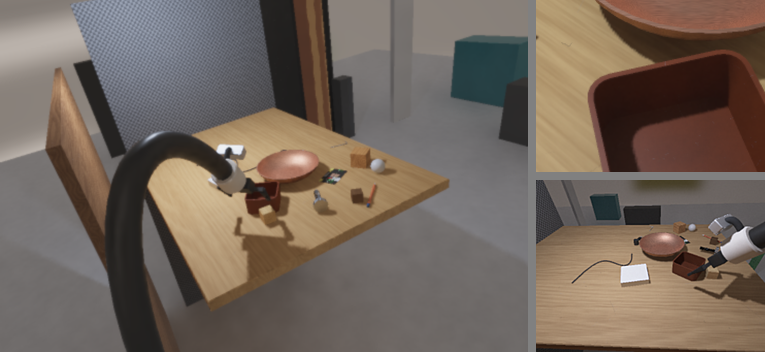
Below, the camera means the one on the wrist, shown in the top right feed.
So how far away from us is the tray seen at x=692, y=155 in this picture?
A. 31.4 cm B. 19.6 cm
B

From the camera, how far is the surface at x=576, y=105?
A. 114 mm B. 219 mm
B

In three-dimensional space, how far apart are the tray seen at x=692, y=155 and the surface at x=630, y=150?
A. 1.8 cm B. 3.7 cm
B

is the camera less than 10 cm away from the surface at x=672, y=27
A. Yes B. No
B

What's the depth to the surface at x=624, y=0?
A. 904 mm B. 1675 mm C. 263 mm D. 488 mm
C

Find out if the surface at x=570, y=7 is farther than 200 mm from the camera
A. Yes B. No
A

